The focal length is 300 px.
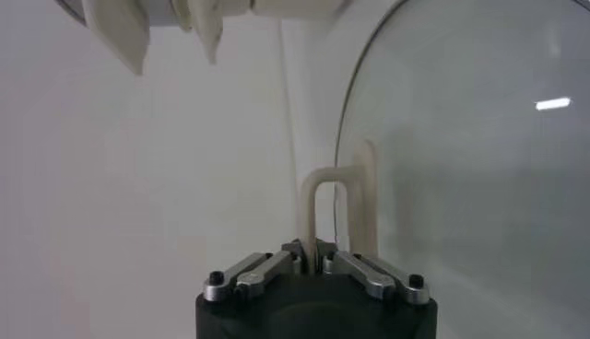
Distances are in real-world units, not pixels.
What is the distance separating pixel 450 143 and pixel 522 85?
0.052 m

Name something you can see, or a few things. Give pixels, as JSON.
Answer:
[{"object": "looped handle", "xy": [321, 189]}]

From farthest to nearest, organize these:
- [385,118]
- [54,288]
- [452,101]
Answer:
[54,288], [385,118], [452,101]

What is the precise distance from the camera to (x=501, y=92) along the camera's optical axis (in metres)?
0.142

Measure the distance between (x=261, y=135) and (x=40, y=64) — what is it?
388 millimetres

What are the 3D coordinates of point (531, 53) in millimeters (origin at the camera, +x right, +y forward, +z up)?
(99, 127, 49)

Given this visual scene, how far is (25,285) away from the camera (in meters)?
0.529

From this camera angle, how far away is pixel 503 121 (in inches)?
5.63

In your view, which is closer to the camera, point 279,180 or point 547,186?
point 547,186

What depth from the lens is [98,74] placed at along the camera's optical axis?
1.704ft

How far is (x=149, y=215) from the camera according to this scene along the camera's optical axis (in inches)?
21.72

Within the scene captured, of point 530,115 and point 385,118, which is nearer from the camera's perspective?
point 530,115

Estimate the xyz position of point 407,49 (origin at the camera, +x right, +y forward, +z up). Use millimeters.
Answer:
(75, 203, 82)

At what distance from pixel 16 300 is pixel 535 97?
76.2 centimetres

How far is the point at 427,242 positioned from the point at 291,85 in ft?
1.284

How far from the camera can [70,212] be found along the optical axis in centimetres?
53.1

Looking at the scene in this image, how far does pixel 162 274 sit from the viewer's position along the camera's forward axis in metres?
0.563

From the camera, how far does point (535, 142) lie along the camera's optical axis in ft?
0.426
